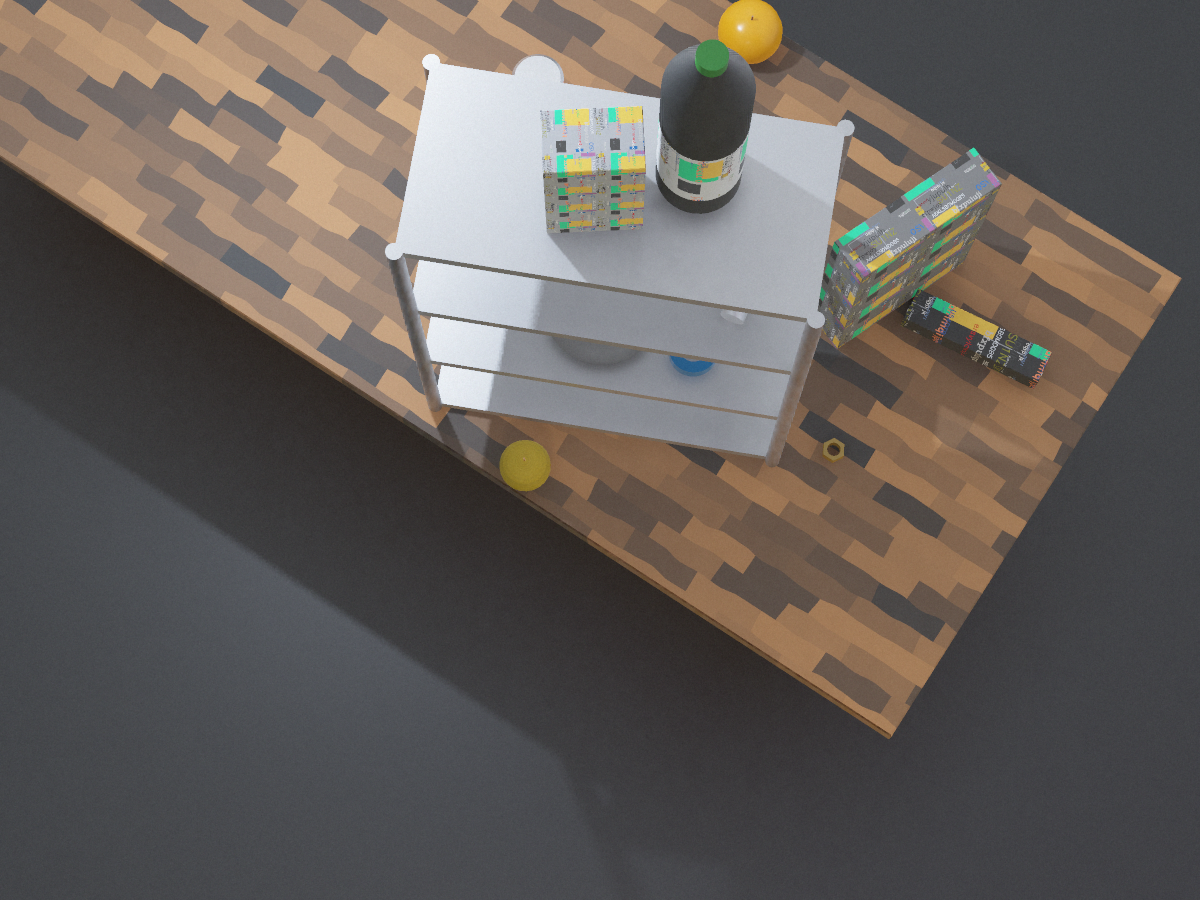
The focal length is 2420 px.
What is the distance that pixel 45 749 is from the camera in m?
3.598

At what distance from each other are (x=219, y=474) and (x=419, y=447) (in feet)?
1.010

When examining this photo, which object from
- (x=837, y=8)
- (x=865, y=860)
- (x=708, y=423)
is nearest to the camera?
(x=708, y=423)

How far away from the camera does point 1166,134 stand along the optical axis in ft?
12.530

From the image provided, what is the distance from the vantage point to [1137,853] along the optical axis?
3.564 meters

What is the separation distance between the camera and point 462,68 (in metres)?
2.490

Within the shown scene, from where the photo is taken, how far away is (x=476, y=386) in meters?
3.052

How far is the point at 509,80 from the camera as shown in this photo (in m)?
2.487

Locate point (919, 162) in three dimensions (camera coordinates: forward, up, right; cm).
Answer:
(313.7, 37.3, 41.5)

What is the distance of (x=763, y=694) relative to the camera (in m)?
3.617

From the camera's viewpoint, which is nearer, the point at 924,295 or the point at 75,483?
the point at 924,295

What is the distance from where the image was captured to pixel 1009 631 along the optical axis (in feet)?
11.939

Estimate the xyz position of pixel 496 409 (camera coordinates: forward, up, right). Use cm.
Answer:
(304.6, 5.1, -13.0)

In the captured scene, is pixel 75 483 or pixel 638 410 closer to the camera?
pixel 638 410

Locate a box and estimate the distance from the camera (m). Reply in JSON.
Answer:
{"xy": [905, 247], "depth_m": 2.791}

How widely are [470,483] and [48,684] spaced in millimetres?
700

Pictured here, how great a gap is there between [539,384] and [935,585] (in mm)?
556

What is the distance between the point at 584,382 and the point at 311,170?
54.1 centimetres
